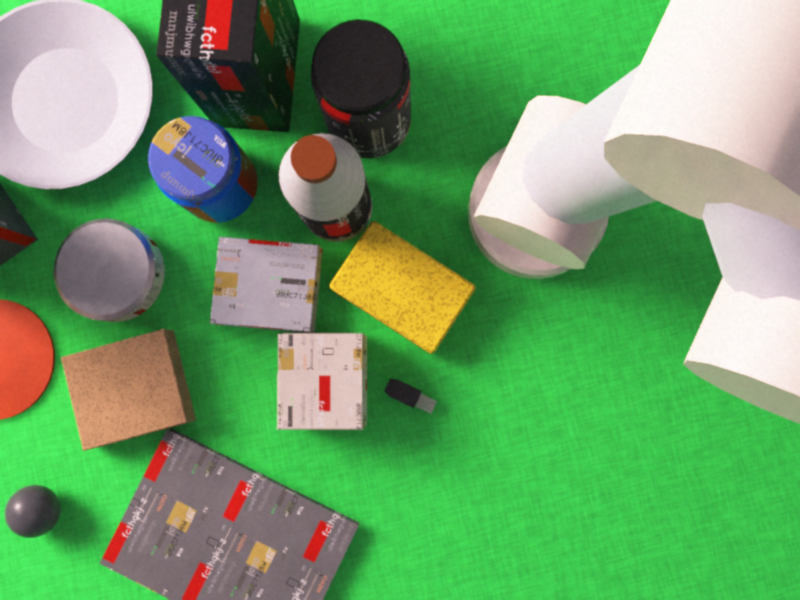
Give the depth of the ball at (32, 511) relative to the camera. About 67.8 cm.
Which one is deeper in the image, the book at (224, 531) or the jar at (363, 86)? The book.
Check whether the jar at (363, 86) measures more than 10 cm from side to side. No.
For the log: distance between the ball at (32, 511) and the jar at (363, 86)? About 42.5 cm.
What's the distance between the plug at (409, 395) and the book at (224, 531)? About 19.0 cm.
